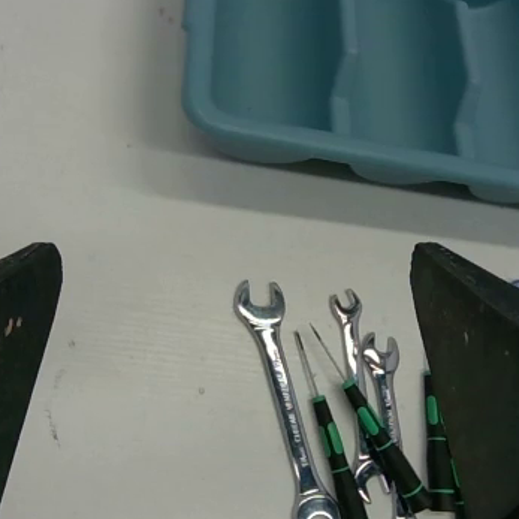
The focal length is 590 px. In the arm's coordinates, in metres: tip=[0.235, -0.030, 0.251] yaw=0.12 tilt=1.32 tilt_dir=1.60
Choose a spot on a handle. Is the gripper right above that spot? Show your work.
Handle: at (440, 473)
Where the gripper would land: (112, 374)
Offset right in the picture ≈ 0.236 m
Offset up in the picture ≈ -0.062 m
Picture right, in the arm's axes = (cos(yaw), sin(yaw)) = (cos(0.12), sin(0.12)) = (0.993, 0.120)
Picture up, in the arm's axes = (-sin(yaw), cos(yaw)) = (-0.120, 0.993)
Move = offset right · picture right + offset up · picture up = 0.236 · (0.993, 0.120) + (-0.062) · (-0.120, 0.993) = (0.242, -0.033) m
New position = tip + move = (0.235, -0.030) + (0.242, -0.033) = (0.477, -0.063) m
Length of the move = √(0.242² + (-0.033)²) = 0.244 m
Lined up (within 0.02 m)? 0.244 ≥ 0.02, so no
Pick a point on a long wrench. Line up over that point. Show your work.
Long wrench: at (314, 503)
Where the gripper would land: (112, 374)
Offset right in the picture ≈ 0.139 m
Offset up in the picture ≈ -0.078 m
Picture right, in the arm's axes = (cos(yaw), sin(yaw)) = (cos(0.12), sin(0.12)) = (0.993, 0.120)
Picture up, in the arm's axes = (-sin(yaw), cos(yaw)) = (-0.120, 0.993)
Move = offset right · picture right + offset up · picture up = 0.139 · (0.993, 0.120) + (-0.078) · (-0.120, 0.993) = (0.147, -0.061) m
New position = tip + move = (0.235, -0.030) + (0.147, -0.061) = (0.382, -0.091) m
Length of the move = √(0.147² + (-0.061)²) = 0.159 m
Lined up before moving (within 0.02 m)? 0.159 ≥ 0.02, so no
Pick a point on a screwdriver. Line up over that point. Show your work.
Screwdriver: at (397, 467)
Where the gripper would land: (112, 374)
Offset right in the picture ≈ 0.197 m
Offset up in the picture ≈ -0.057 m
Picture right, in the arm's axes = (cos(yaw), sin(yaw)) = (cos(0.12), sin(0.12)) = (0.993, 0.120)
Picture up, in the arm's axes = (-sin(yaw), cos(yaw)) = (-0.120, 0.993)
Move = offset right · picture right + offset up · picture up = 0.197 · (0.993, 0.120) + (-0.057) · (-0.120, 0.993) = (0.202, -0.033) m
New position = tip + move = (0.235, -0.030) + (0.202, -0.033) = (0.437, -0.063) m
Length of the move = √(0.202² + (-0.033)²) = 0.205 m
Lined up before moving (within 0.02 m)? 0.205 ≥ 0.02, so no
